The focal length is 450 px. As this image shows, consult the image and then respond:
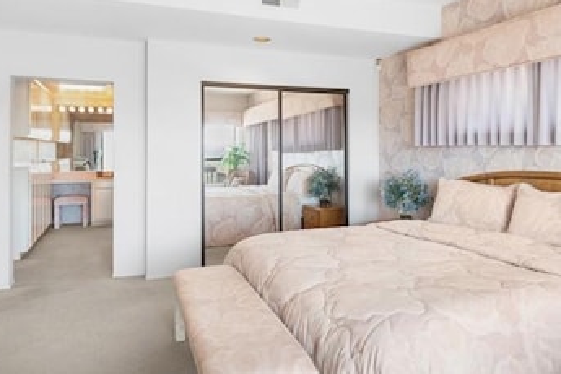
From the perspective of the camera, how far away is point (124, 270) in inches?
173

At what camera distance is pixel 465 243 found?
8.94ft

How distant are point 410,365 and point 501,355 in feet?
1.35

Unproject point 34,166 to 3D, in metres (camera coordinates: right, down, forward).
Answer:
(-3.62, -0.33, 6.67)

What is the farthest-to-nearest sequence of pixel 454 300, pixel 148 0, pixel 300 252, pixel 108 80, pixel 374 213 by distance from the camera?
pixel 374 213, pixel 108 80, pixel 148 0, pixel 300 252, pixel 454 300

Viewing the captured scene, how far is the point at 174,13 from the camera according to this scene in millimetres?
3370

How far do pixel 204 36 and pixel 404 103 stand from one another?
7.22ft

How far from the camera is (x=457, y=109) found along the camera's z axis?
389 cm

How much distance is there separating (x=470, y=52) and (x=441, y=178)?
3.94 ft

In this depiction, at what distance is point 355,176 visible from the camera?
5132 millimetres

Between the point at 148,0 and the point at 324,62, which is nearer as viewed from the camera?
the point at 148,0

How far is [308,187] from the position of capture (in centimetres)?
504

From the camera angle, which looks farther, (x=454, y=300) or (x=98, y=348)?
(x=98, y=348)

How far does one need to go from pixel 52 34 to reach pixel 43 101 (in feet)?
11.1

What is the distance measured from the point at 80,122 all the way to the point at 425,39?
6.41m

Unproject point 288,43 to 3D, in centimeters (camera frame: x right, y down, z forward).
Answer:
(8, -143, 431)

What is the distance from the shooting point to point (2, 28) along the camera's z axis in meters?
3.84

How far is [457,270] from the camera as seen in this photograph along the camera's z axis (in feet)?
7.31

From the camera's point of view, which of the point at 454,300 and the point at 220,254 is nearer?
the point at 454,300

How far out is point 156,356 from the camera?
2.74 meters

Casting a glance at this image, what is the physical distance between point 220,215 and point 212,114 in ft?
3.44

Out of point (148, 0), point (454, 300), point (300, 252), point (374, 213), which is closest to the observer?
point (454, 300)

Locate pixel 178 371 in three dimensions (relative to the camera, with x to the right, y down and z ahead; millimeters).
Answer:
(-558, 994, 2556)
